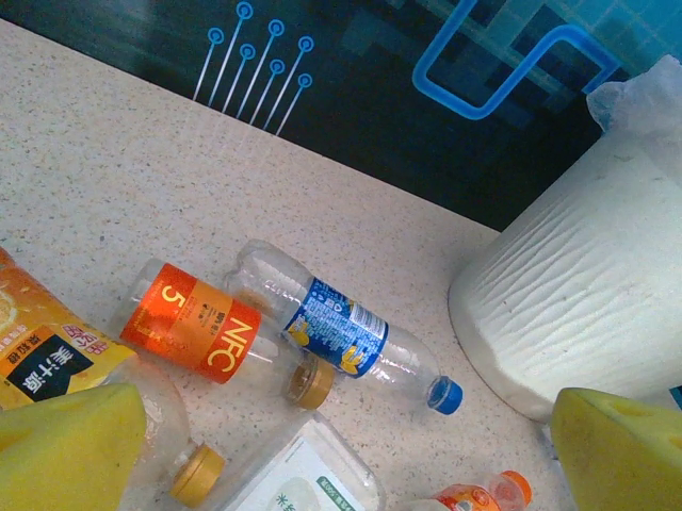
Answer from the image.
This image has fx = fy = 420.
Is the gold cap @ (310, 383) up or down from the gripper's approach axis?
Down.

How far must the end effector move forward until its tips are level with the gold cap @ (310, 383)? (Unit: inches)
6.4 in.

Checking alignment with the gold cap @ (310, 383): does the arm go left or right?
Left.

